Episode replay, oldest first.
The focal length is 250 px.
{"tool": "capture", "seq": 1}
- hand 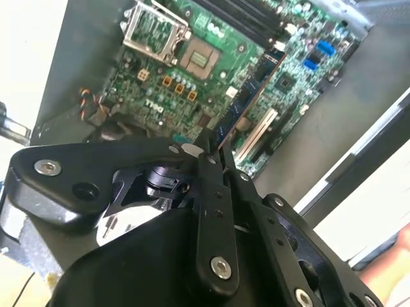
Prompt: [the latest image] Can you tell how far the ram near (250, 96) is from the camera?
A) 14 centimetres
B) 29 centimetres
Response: A

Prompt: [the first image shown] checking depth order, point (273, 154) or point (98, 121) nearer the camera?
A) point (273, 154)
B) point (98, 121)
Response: B

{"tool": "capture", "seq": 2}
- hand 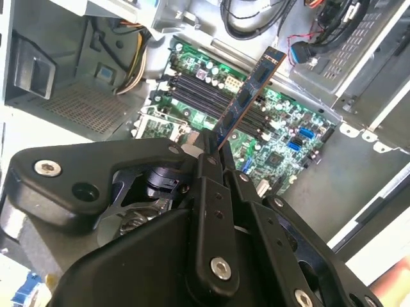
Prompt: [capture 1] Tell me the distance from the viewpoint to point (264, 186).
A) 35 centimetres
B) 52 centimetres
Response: A

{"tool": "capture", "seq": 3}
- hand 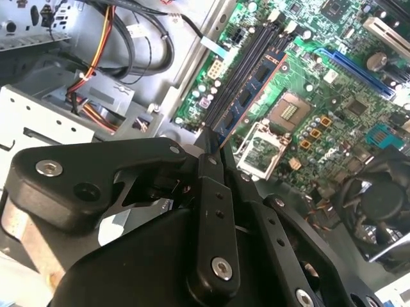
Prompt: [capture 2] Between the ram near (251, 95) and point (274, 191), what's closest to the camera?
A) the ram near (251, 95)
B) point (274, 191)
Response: A

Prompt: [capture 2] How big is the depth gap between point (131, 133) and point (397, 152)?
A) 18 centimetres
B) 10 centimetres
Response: B

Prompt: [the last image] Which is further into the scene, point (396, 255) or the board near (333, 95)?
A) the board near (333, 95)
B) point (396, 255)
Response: A

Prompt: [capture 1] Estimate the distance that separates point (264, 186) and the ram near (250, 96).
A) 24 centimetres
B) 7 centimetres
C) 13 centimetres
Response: A

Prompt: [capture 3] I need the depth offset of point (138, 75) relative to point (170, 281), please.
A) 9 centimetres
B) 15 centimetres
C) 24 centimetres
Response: C

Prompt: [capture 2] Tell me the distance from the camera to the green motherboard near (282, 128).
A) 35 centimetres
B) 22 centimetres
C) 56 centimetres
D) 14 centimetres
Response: A

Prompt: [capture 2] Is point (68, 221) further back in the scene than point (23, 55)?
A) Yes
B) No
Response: B

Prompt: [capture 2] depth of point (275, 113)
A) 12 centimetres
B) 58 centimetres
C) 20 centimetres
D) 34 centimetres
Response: D

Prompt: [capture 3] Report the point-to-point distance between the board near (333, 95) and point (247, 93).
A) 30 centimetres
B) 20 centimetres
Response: B

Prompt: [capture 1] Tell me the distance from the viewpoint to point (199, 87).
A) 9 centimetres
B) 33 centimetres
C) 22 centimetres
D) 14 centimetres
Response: B

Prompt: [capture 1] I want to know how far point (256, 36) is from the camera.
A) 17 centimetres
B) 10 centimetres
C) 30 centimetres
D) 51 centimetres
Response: C

